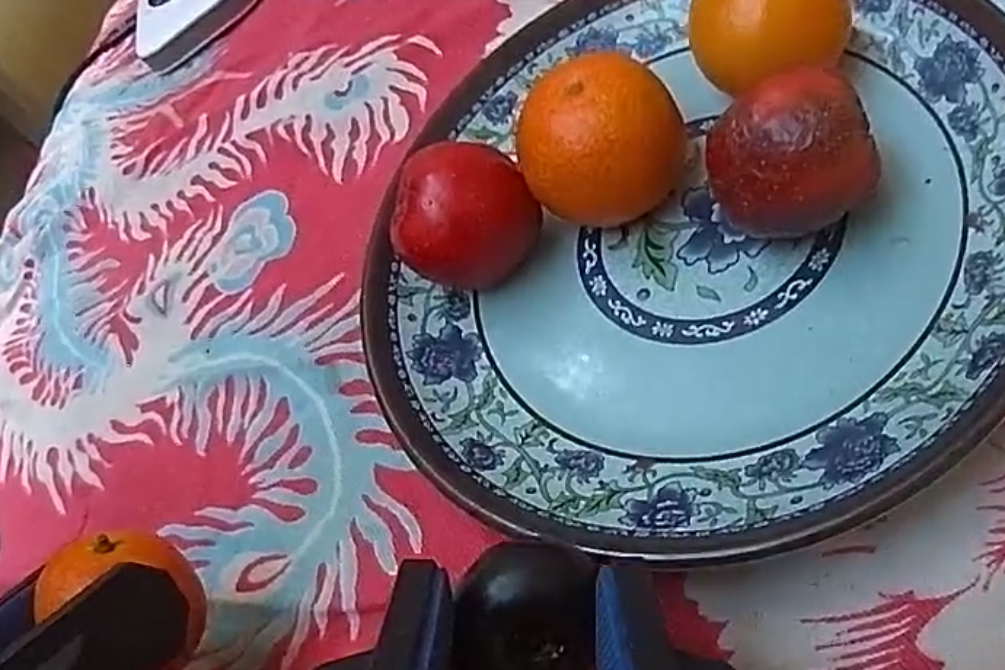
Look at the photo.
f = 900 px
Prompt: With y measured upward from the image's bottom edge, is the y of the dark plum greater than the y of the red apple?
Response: no

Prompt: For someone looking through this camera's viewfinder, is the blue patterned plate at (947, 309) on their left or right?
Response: right

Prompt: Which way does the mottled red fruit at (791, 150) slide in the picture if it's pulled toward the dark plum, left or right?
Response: left

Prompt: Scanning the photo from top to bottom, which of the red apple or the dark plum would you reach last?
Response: the dark plum

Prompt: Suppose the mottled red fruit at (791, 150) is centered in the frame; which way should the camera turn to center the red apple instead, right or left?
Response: left

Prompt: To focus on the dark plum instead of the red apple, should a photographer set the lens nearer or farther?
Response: nearer

